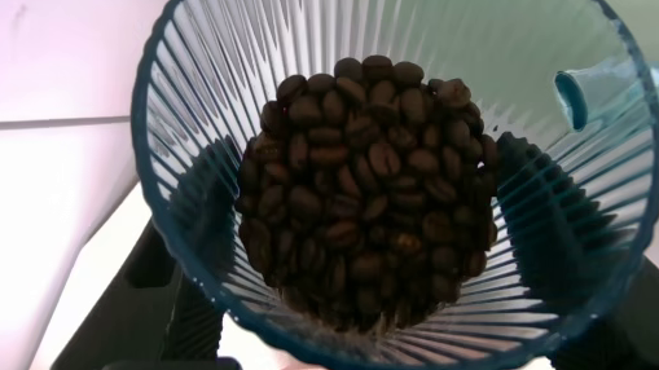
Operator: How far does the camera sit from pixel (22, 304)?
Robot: 36.0 centimetres
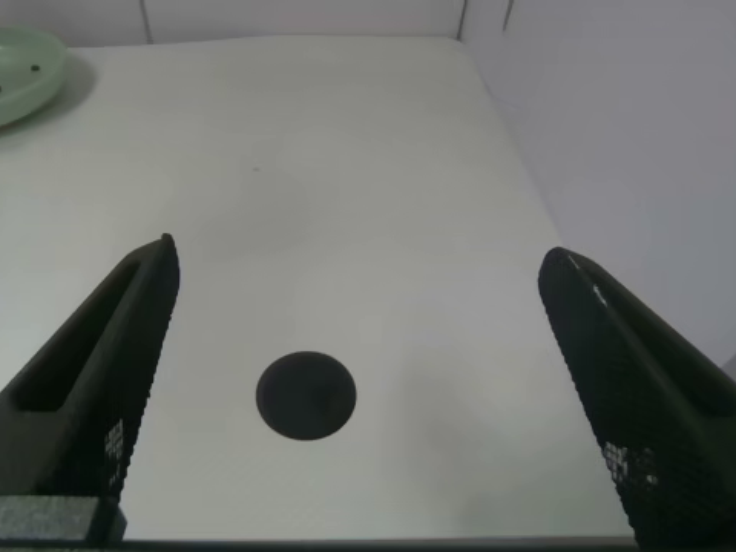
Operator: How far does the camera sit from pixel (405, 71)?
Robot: 59.0 centimetres
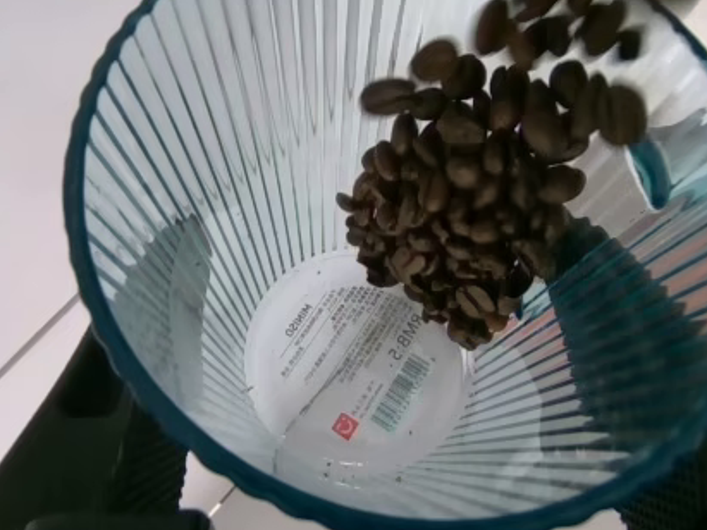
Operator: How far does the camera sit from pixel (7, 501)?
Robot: 6.4 centimetres
